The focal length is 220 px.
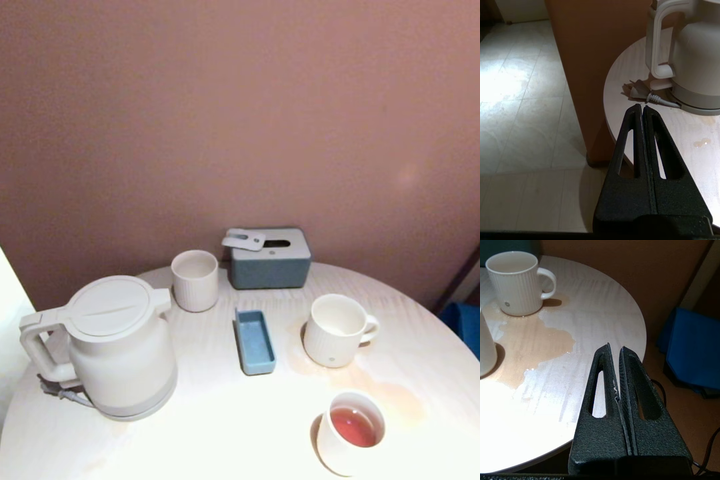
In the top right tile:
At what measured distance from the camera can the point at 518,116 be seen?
1642 millimetres

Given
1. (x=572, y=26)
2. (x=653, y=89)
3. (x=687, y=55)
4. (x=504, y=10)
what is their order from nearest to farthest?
(x=687, y=55) → (x=653, y=89) → (x=572, y=26) → (x=504, y=10)

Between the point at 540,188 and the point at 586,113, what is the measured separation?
0.547 m

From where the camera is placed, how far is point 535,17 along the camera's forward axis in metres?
2.864

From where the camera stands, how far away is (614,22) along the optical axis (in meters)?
0.667

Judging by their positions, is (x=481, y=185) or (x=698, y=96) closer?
(x=698, y=96)

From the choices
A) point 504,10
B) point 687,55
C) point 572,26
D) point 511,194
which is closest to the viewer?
point 687,55

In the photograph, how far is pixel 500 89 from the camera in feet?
6.225

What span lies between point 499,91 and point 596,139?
1157mm

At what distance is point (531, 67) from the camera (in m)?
2.074

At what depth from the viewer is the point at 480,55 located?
7.677ft

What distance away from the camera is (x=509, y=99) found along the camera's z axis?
1791 mm

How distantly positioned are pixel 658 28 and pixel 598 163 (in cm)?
102.5

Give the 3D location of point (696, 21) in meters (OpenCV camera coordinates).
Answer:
(0.141, -0.145, 0.308)

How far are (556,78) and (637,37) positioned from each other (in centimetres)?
131.2

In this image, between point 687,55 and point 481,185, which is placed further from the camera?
point 481,185

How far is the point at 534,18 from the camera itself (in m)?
2.871

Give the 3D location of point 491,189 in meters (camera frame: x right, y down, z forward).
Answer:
(-0.597, 0.384, 1.268)

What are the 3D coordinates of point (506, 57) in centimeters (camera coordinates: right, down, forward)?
(-90.7, -61.7, 226.0)

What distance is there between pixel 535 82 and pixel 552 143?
709 mm

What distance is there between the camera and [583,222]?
3.514ft

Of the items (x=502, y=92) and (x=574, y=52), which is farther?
(x=502, y=92)

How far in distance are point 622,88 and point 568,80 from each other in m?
0.417
